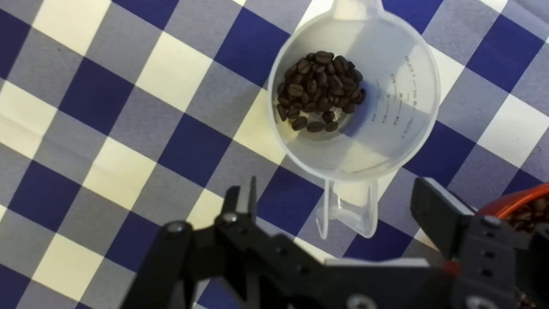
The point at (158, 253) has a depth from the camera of 99 mm.
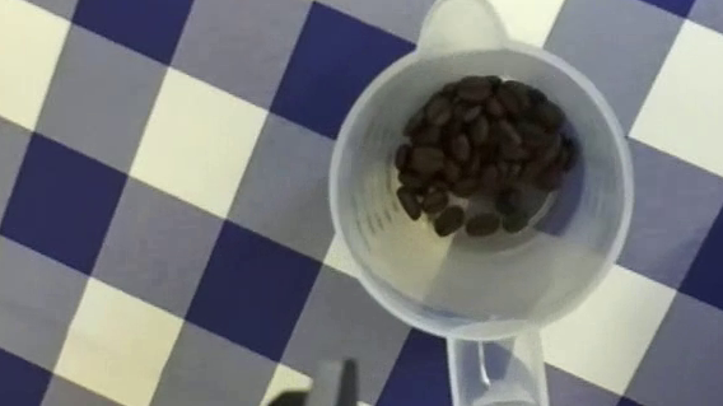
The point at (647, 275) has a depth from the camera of 327 mm.
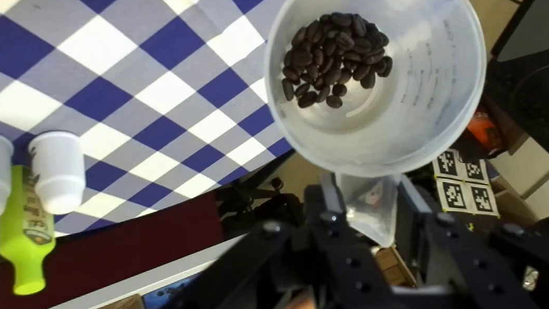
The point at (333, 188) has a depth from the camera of 153 mm.
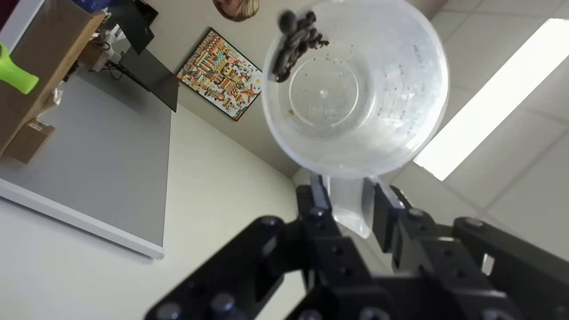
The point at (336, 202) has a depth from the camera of 163 mm.
